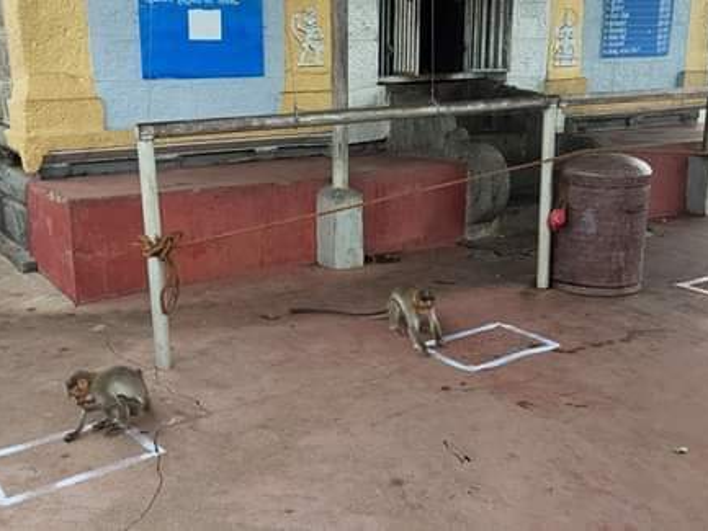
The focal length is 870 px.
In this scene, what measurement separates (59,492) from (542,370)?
2640 mm

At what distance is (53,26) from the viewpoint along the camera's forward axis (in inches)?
265

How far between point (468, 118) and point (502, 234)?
5.08 ft

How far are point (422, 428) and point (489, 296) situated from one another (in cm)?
234

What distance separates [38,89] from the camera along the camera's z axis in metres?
6.76

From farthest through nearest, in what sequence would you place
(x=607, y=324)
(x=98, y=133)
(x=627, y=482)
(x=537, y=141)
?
(x=537, y=141) > (x=98, y=133) > (x=607, y=324) > (x=627, y=482)

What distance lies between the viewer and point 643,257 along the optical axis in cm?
691

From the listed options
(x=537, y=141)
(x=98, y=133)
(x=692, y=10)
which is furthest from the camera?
(x=692, y=10)

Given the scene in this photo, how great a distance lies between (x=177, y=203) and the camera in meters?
6.27

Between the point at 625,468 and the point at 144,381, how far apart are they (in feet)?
7.80

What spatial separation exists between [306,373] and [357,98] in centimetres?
429

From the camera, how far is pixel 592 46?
10.5m

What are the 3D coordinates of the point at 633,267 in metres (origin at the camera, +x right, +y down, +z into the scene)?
(1.98, 0.01, 6.28)

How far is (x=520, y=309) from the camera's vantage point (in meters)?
5.94

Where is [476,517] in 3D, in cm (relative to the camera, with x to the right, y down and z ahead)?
(46, 95, 331)

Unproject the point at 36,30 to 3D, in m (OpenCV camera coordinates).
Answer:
(-2.46, -1.83, 6.65)

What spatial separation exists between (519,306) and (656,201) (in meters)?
3.93

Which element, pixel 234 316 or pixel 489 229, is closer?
pixel 234 316

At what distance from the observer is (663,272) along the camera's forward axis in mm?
7001

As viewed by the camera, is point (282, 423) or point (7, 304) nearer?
point (282, 423)

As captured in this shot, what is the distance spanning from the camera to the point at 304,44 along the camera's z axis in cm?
803

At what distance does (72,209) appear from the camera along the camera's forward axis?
5.82 m

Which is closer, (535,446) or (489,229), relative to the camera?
(535,446)
